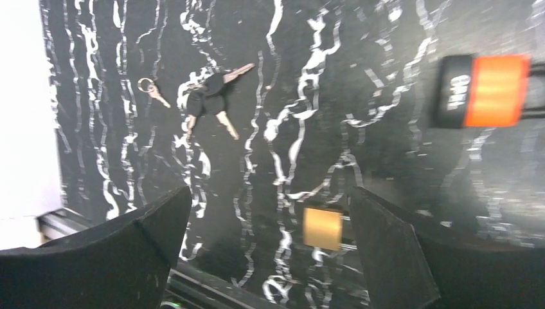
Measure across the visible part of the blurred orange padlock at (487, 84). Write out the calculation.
Real size ≈ 4.3 cm
Endpoints: (487, 55), (487, 127)
Size in pixels = 127 − 55 = 72 px
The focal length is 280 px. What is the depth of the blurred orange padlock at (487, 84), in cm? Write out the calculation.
Depth = focal length × real size / size in pixels = 280 × 4.3 / 72 = 16.7 cm
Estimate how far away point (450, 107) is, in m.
0.175
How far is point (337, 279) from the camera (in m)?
0.258
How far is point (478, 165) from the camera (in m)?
0.193
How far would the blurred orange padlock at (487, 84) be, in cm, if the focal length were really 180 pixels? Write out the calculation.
Depth = focal length × real size / size in pixels = 180 × 4.3 / 72 = 10.8 cm
